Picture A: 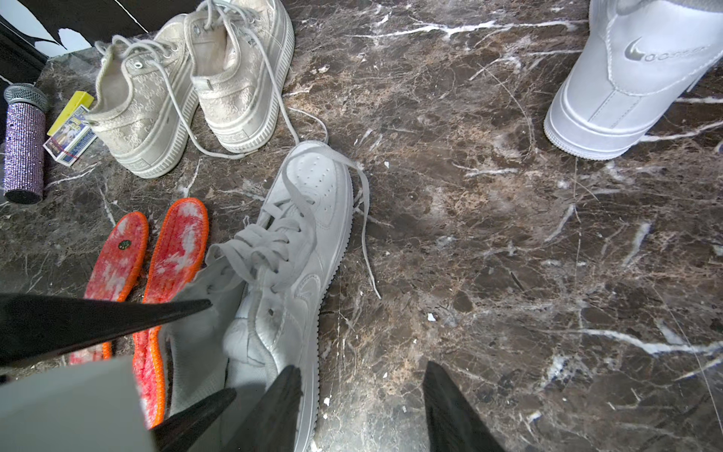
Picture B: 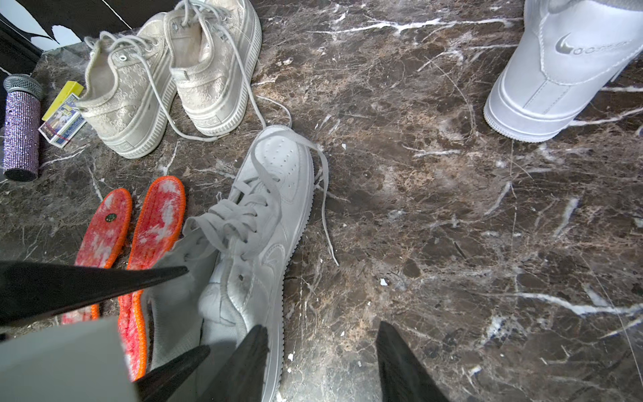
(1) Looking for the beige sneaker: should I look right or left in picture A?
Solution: left
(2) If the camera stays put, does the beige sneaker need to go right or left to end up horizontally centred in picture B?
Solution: right
